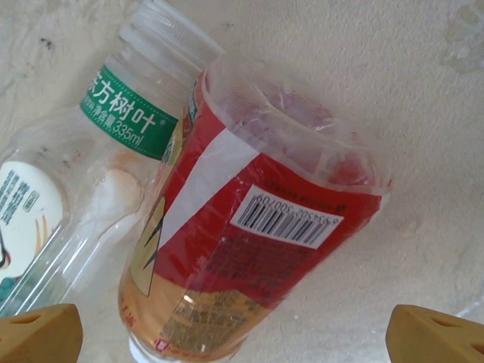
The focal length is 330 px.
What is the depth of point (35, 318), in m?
0.081
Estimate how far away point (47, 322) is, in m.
0.079
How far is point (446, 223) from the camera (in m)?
0.120
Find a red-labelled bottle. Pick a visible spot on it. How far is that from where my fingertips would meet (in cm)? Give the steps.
Where the fingertips would meet: pixel (233, 320), depth ≈ 9.4 cm
Red-labelled bottle: pixel (242, 262), depth ≈ 8.5 cm
Ahead = object depth - fingertip depth = 8.5 - 9.4 = -0.9 cm
Right of the fingertips ≈ 0.2 cm
Down from the fingertips ≈ -1.8 cm
Distance = √(ahead² + right² + down²) = √((-0.9)² + 0.2² + (-1.8)²) = 2.0 cm
